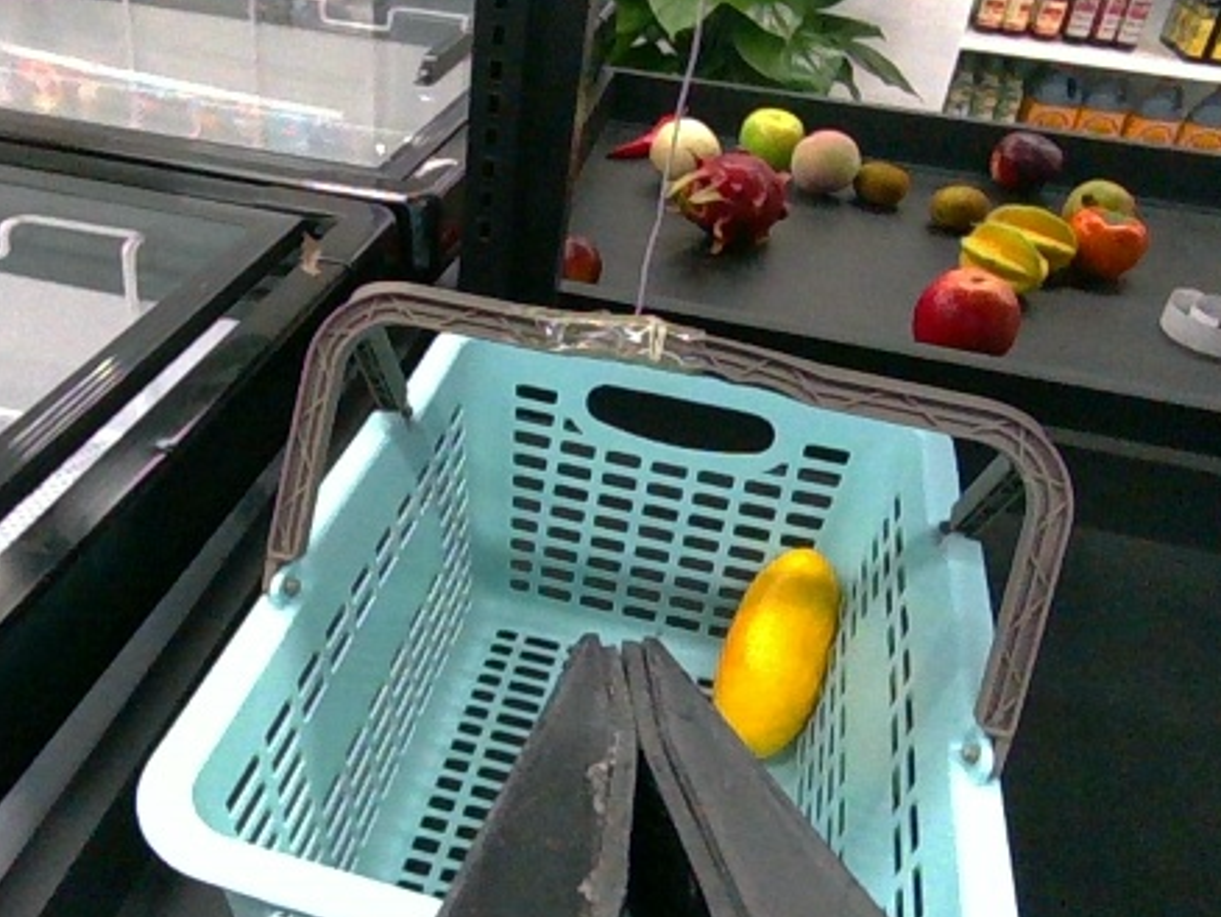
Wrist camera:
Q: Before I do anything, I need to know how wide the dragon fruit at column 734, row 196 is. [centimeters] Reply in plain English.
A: A grasp on the dragon fruit at column 734, row 196 requires a jaw opening of about 10 cm.
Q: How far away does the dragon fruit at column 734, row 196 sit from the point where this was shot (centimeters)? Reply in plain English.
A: The estimated depth of the dragon fruit at column 734, row 196 from the camera is 121 cm.
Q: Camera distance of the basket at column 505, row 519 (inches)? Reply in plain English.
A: Relative to the camera, the basket at column 505, row 519 sits at a depth of 28 in.
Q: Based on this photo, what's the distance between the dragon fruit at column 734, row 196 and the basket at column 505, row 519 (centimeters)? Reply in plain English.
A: From the dragon fruit at column 734, row 196 to the basket at column 505, row 519 it is 65 cm.
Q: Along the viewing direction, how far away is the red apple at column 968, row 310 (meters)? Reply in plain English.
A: From where the picture was taken, the red apple at column 968, row 310 is about 1.05 m away.
